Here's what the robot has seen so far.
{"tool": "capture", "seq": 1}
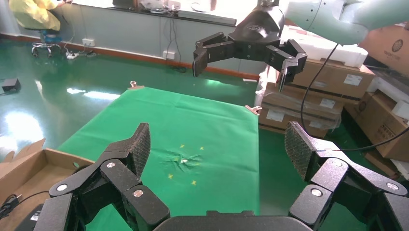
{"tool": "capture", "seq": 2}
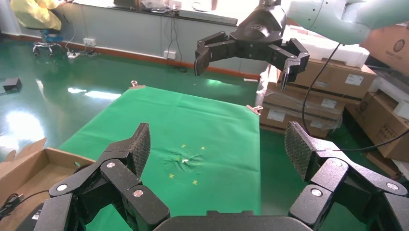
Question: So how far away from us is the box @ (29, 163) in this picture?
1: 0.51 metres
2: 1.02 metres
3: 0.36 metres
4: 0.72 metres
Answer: 1

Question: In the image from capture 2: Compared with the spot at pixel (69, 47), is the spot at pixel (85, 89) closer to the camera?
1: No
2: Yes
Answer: 2

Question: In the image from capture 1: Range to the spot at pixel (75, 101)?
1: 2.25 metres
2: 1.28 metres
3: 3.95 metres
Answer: 1

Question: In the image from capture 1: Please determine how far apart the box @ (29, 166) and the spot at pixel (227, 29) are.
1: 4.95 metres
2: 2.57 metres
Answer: 2

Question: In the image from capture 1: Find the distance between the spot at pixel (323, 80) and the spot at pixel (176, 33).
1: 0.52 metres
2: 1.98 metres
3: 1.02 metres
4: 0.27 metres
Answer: 2

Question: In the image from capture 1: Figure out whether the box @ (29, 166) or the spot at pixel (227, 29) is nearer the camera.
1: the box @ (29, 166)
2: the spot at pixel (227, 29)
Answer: 1

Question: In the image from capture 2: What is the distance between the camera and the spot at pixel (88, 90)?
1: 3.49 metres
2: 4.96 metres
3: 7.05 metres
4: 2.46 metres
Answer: 4

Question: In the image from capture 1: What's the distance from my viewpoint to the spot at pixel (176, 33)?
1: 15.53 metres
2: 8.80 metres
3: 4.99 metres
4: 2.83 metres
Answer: 4

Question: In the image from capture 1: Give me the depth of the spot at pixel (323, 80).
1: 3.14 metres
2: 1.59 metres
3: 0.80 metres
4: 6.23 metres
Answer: 2

